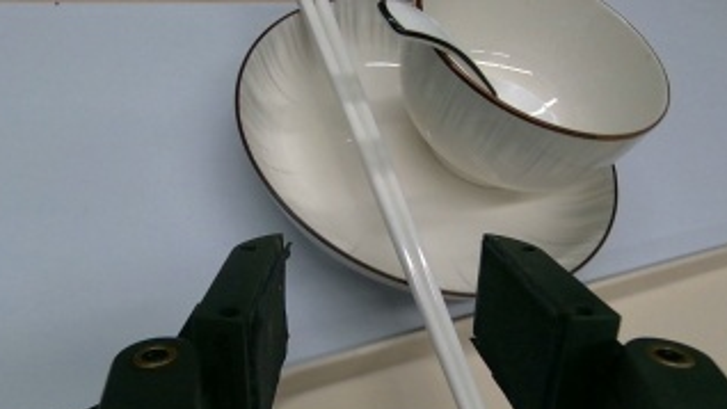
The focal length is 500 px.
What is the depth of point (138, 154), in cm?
22.1
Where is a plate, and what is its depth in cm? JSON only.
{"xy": [298, 138], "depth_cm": 23.6}
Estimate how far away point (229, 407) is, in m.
0.081
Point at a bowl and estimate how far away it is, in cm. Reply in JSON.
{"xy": [533, 140], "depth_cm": 18.0}
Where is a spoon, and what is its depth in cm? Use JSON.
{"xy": [414, 26], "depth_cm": 16.2}
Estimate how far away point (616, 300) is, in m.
0.235
